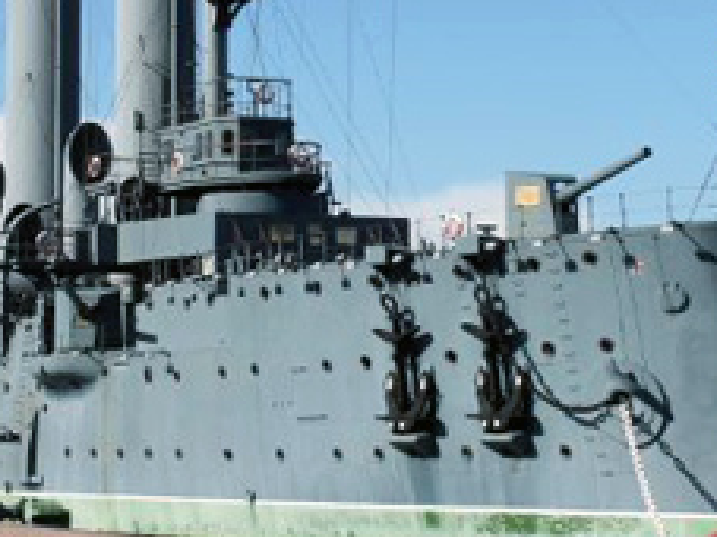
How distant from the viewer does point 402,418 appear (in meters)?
28.8

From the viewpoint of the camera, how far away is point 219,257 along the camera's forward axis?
35201mm

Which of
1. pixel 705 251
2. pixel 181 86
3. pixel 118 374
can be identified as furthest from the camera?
pixel 181 86

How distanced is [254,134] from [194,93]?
696 cm

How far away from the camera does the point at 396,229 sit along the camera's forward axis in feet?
120

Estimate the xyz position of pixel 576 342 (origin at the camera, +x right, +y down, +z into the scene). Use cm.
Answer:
(289, 98, 2792)

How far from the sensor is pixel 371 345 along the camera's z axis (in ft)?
97.7

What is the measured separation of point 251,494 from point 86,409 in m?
5.16

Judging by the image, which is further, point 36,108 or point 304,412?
point 36,108

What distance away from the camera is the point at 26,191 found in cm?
4769

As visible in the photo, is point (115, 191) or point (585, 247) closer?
point (585, 247)

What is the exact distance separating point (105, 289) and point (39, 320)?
1801 mm

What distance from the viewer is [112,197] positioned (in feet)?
132

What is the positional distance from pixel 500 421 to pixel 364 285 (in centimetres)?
321

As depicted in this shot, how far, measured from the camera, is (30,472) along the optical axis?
37.3m

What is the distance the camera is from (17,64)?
48.9m

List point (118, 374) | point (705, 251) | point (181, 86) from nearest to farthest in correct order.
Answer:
point (705, 251) → point (118, 374) → point (181, 86)

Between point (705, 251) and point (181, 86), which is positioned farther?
point (181, 86)

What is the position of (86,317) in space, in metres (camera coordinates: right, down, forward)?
(-4.62, 0.83, 35.83)

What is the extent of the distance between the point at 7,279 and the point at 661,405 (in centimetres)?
1470

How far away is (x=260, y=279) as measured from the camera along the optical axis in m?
31.5

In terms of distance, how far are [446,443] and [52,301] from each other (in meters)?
10.3

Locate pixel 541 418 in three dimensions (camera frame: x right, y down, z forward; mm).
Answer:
(2441, 1997, 28122)
